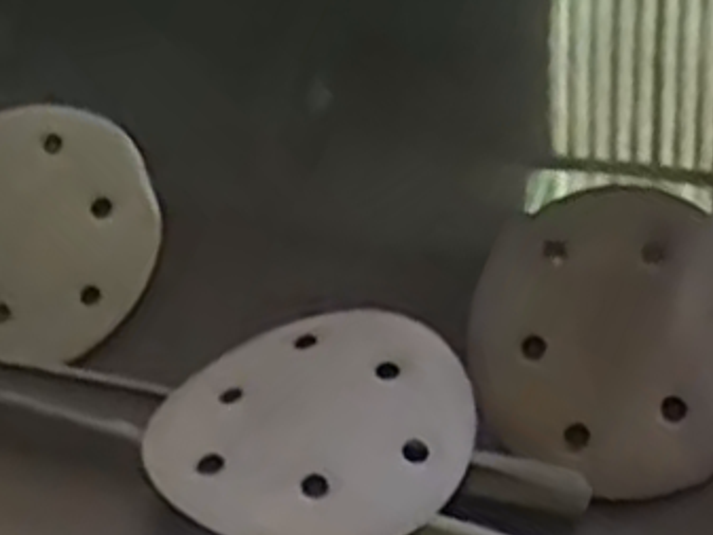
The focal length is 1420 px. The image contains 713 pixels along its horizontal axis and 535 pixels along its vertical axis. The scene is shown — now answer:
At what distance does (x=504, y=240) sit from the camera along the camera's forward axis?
569 mm

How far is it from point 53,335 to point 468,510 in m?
0.195

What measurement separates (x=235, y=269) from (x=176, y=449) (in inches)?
3.79

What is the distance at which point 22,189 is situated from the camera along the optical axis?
24.68 inches

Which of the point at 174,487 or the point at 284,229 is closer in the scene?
the point at 174,487

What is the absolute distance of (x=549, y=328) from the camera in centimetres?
55.8

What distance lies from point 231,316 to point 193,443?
82 millimetres

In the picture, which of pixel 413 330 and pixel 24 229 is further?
pixel 24 229

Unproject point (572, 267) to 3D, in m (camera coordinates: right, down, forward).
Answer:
(0.085, 0.000, 0.559)

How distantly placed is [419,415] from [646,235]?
11.6 cm

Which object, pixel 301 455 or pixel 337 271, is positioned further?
pixel 337 271

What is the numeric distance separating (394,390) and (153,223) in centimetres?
13.5

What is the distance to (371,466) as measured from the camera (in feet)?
1.704

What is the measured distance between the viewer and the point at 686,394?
54.9cm

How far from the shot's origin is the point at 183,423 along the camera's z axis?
544 millimetres

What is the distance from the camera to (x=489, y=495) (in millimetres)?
537

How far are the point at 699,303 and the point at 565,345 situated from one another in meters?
0.056

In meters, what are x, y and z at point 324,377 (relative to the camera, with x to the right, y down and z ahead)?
(-0.012, 0.042, 0.546)

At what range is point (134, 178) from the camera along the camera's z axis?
613 millimetres

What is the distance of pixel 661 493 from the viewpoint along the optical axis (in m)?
0.541

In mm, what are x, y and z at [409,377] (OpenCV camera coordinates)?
(20, 42, 549)
